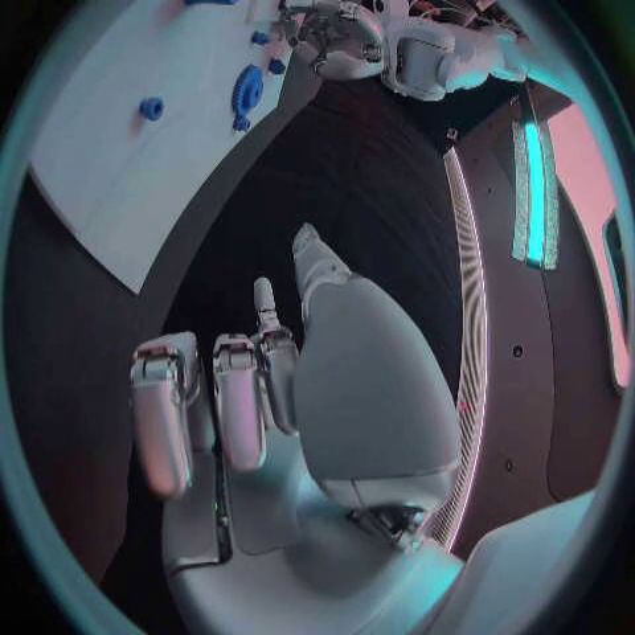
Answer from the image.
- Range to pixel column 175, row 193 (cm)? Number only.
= 16.0
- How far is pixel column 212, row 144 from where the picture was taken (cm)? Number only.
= 17.8
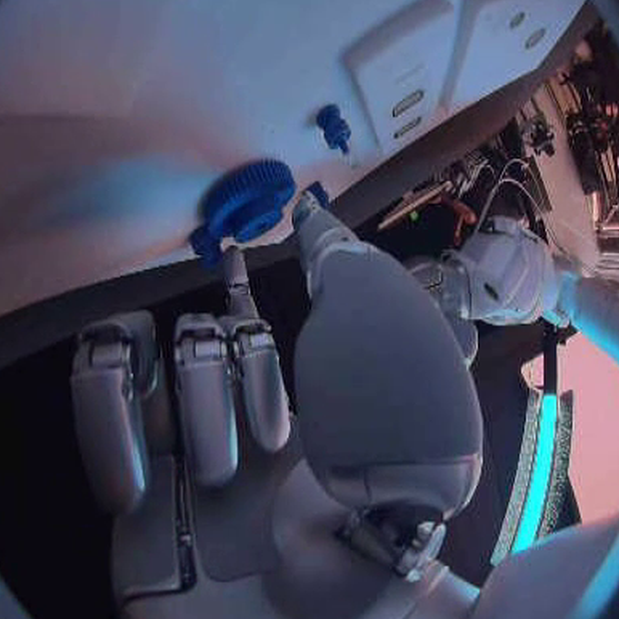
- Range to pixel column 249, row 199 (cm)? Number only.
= 11.6
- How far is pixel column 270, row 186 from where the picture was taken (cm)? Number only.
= 11.5
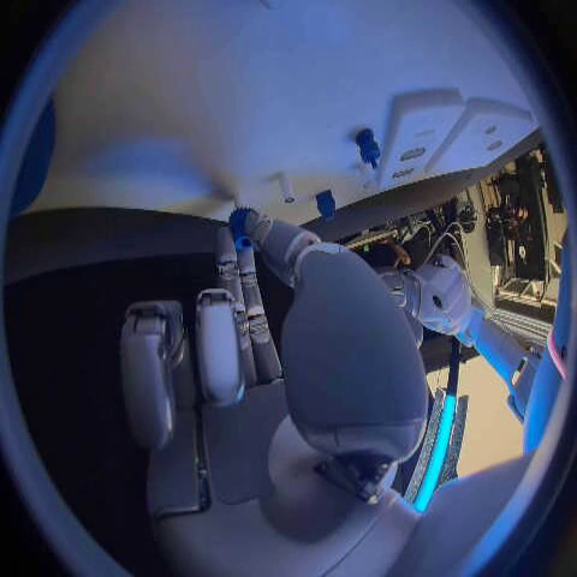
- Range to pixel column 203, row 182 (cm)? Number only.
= 9.7
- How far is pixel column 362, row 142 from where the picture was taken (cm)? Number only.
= 8.9
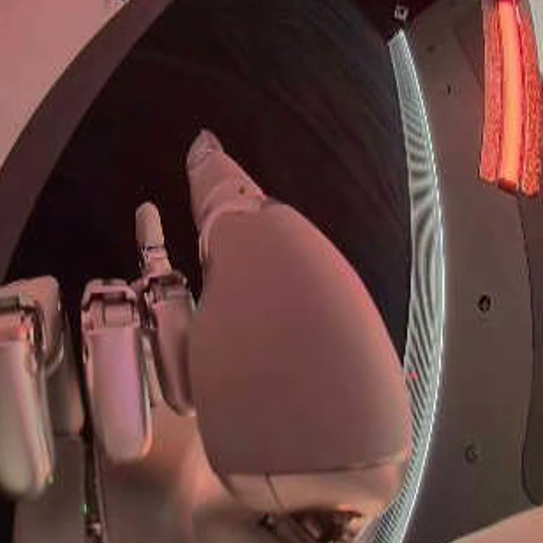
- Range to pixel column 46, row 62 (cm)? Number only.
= 11.5
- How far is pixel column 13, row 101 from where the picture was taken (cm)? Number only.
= 9.5
